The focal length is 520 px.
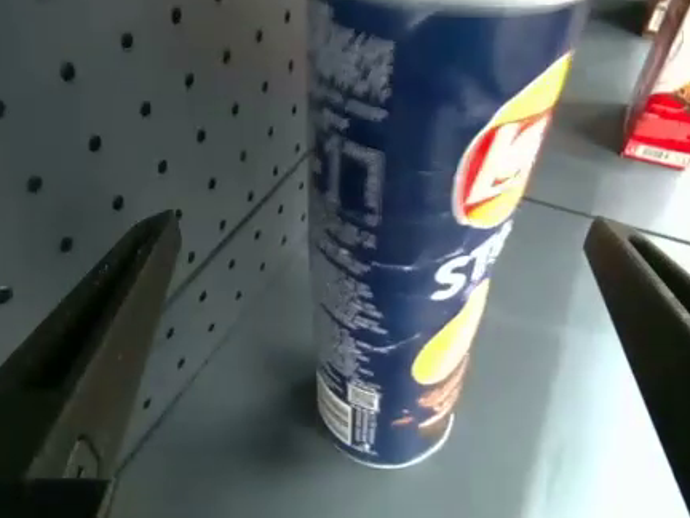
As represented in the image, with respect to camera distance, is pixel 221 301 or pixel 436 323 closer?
pixel 436 323

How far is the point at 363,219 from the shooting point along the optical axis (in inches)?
5.75

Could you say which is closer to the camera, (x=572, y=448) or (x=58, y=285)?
(x=58, y=285)

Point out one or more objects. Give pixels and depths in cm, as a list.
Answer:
- can [446,240]: 14.6 cm

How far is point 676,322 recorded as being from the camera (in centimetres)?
9.2

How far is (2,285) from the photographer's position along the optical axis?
14.1 cm

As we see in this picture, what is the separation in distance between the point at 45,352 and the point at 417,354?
120mm

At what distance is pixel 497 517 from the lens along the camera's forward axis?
8.27 inches

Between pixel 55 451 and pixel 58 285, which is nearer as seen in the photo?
pixel 55 451

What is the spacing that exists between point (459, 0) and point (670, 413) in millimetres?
86

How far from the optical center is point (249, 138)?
224mm

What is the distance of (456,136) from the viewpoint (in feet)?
0.408

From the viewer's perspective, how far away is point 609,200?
1.164 feet

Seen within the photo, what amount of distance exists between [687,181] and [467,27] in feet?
1.123

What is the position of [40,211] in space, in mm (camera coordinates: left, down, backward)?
(83, -13, -143)

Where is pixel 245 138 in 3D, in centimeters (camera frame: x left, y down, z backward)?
(4.2, -5.0, -22.2)

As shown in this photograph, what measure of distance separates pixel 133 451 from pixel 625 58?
1.754 ft

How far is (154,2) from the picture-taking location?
0.497 feet
